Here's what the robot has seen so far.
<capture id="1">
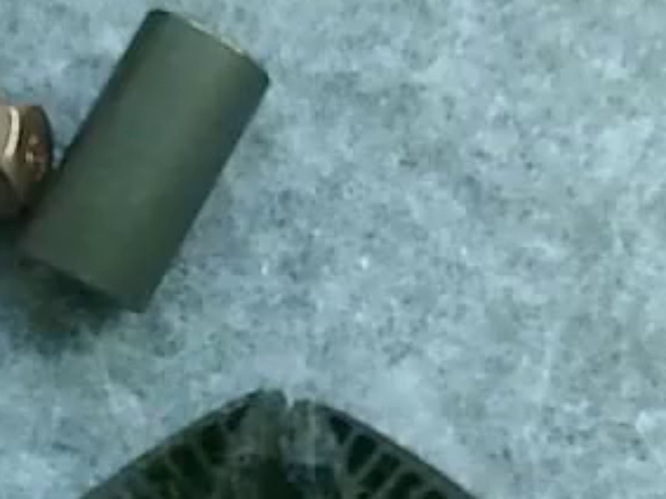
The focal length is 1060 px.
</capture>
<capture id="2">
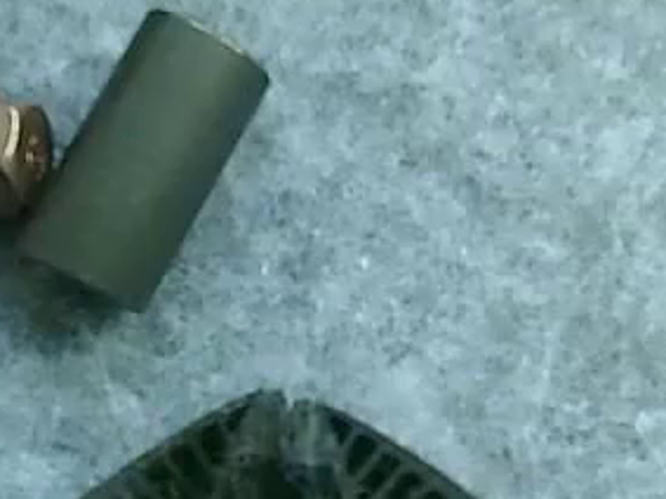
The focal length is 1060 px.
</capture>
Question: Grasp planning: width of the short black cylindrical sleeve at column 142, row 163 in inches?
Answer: about 0.7 in

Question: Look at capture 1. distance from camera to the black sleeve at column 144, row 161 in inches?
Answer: about 4.9 in

